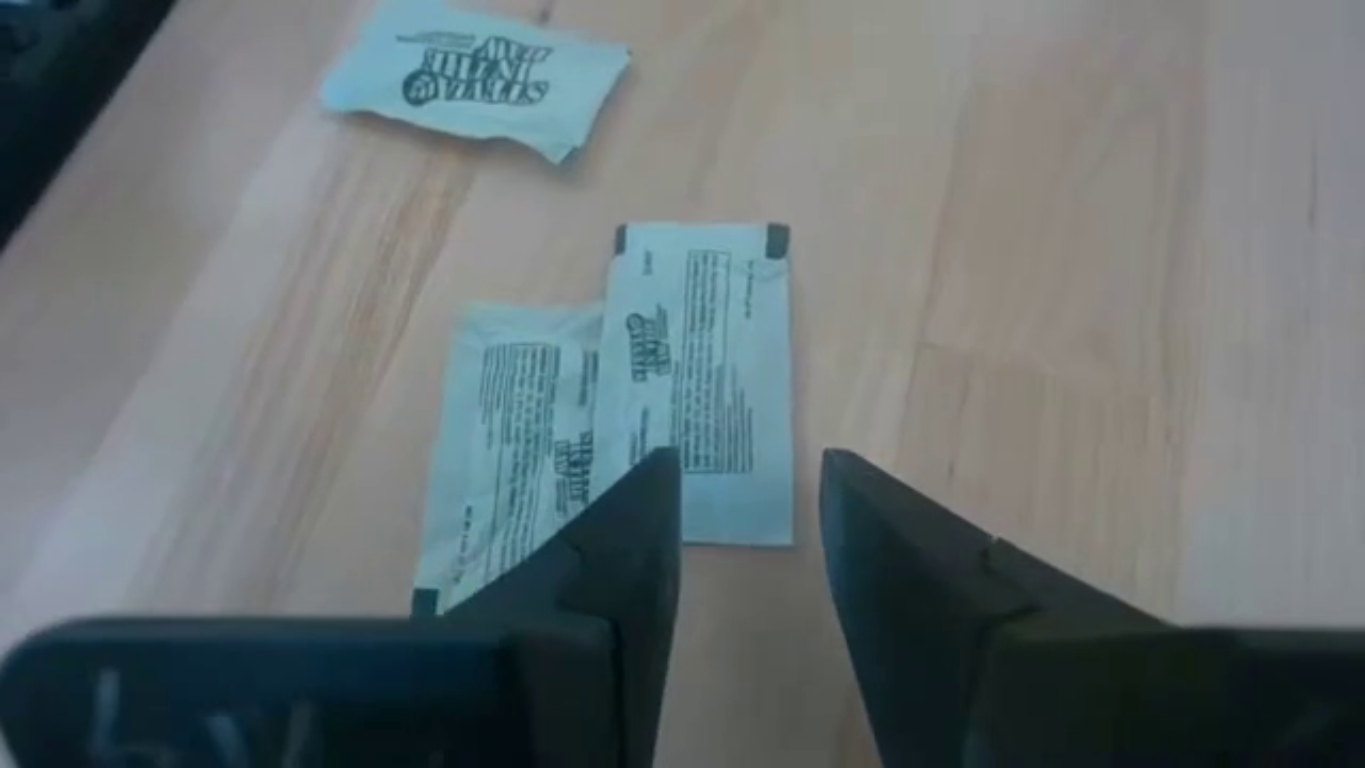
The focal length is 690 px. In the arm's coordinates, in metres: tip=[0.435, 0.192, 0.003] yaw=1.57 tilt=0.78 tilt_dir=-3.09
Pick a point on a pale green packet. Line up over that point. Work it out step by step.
Pale green packet: at (476, 75)
Going straight down, the gripper lands at: (747, 509)
Gap right in the picture ≈ -0.056 m
Gap up in the picture ≈ 0.095 m
Picture right, in the arm's axes = (cos(yaw), sin(yaw)) = (cos(1.57), sin(1.57)) = (0.001, 1.000)
Picture up, in the arm's axes = (-sin(yaw), cos(yaw)) = (-1.000, 0.001)
Move = gap right · picture right + gap up · picture up = -0.056 · (0.001, 1.000) + 0.095 · (-1.000, 0.001) = (-0.095, -0.056) m
Target = tip + move = (0.435, 0.192) + (-0.095, -0.056) = (0.340, 0.136) m
Distance to move = √((-0.095)² + (-0.056)²) = 0.110 m
Lined up before the move (within 0.02 m)? 0.110 ≥ 0.02, so no
